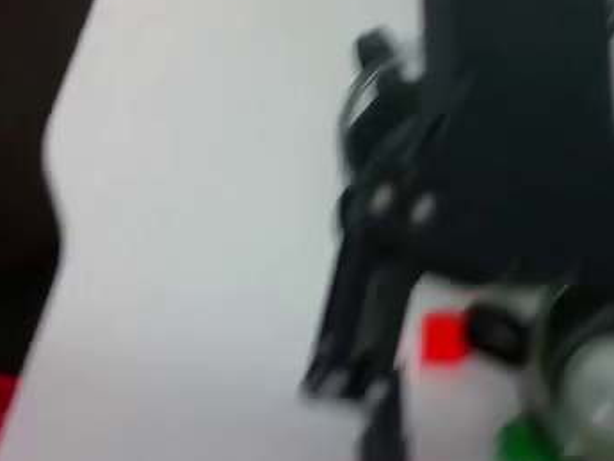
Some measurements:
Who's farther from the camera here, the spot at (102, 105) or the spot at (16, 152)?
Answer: spot at (16, 152)
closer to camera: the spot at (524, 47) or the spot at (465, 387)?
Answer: spot at (524, 47)
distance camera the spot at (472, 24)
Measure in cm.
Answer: 25.2
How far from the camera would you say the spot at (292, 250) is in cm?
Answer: 41.0
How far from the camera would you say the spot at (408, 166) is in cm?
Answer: 25.1
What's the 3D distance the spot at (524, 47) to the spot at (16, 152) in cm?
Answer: 83.7
